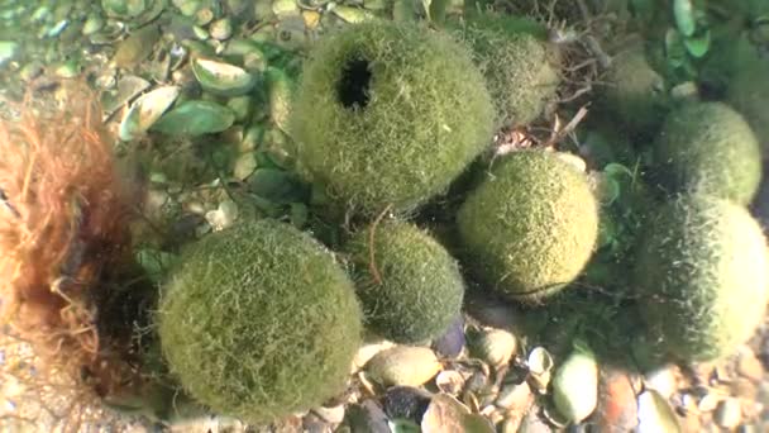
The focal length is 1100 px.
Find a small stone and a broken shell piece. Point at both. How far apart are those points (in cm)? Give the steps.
Small stone: pixel (406, 403), depth: about 46.3 cm
Broken shell piece: pixel (577, 385), depth: about 48.0 cm
Gap across the image: about 7.5 cm
Depth gap = 48.0 - 46.3 = 1.7 cm
Distance = sqrt(gap across the image^2 + depth gap^2) = sqrt(7.5^2 + 1.7^2) = 7.7 cm
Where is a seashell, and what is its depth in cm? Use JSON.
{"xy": [195, 119], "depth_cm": 48.1}
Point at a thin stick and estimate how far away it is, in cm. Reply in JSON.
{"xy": [372, 246], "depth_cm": 43.0}
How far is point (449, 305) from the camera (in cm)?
43.8
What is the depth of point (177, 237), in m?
0.47
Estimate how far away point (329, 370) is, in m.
0.39
